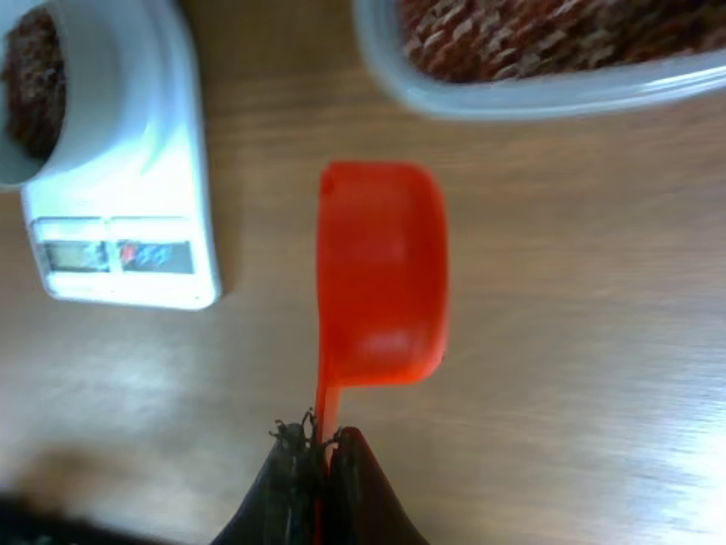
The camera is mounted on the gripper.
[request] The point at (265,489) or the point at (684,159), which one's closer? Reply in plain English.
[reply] That's the point at (265,489).
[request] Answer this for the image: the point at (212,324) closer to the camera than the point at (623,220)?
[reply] no
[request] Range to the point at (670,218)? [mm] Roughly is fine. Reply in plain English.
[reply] 241 mm from the camera.
